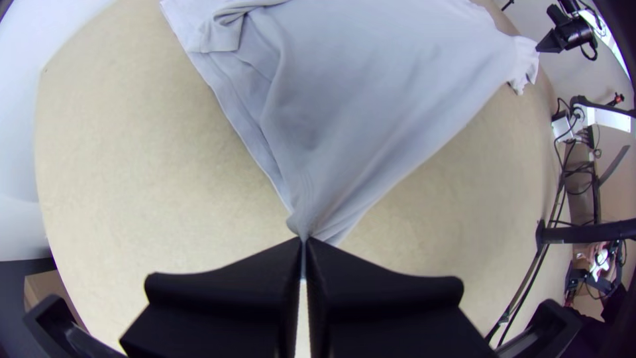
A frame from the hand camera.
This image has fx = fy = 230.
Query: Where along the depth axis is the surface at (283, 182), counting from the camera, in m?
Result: 0.182m.
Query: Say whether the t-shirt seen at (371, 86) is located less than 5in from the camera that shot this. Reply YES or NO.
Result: NO.
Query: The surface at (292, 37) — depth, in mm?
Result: 204mm.
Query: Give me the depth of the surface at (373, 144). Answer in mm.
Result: 186mm.
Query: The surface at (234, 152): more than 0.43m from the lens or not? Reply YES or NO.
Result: NO.
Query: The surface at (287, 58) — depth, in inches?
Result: 7.7in.
